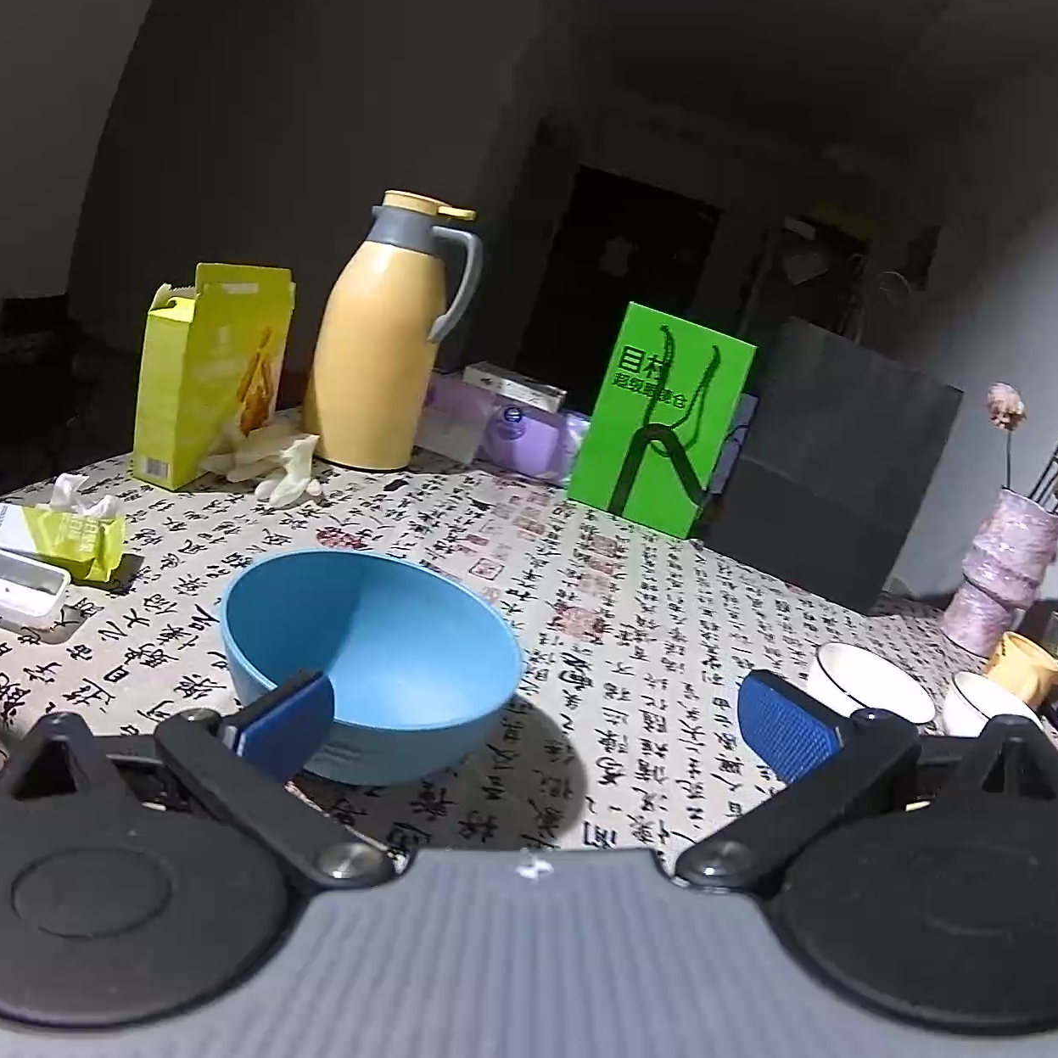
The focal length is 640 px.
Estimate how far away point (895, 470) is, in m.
0.732
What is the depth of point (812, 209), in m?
2.986
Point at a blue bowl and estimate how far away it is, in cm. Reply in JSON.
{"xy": [380, 652], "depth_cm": 36.7}
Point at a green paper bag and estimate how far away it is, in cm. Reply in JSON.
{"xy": [660, 422], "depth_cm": 81.0}
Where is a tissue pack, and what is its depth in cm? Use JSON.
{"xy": [32, 533], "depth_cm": 32.4}
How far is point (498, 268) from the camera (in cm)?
385.7
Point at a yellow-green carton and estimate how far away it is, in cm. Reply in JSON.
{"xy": [210, 380], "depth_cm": 51.6}
